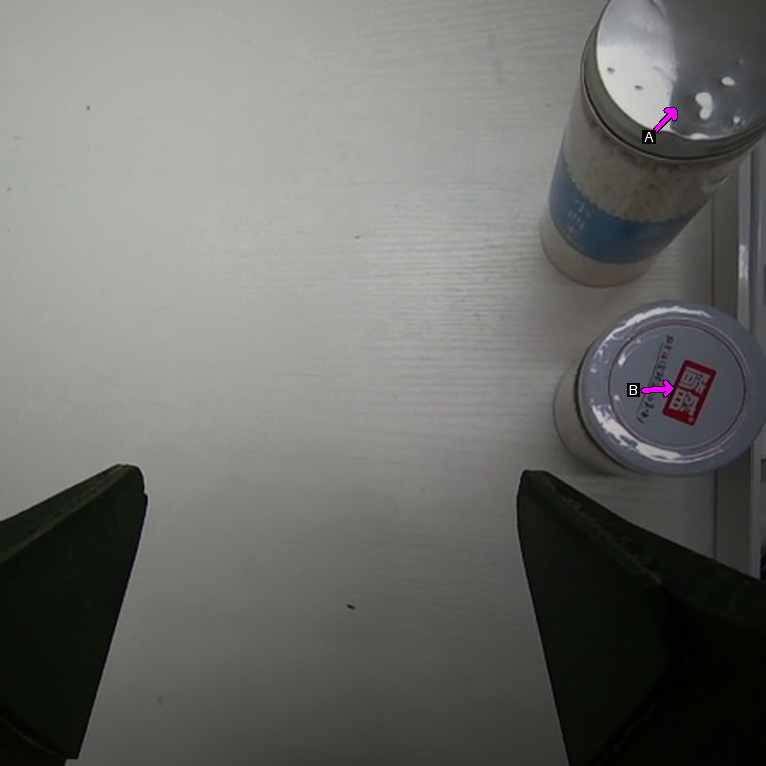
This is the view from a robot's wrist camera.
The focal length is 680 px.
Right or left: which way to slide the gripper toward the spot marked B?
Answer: Right, I think.
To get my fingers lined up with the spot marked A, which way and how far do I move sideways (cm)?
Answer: Maybe 9.4 cm right.
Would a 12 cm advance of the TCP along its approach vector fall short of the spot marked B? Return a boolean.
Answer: false
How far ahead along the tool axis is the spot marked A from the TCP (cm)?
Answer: 10.0 cm more.
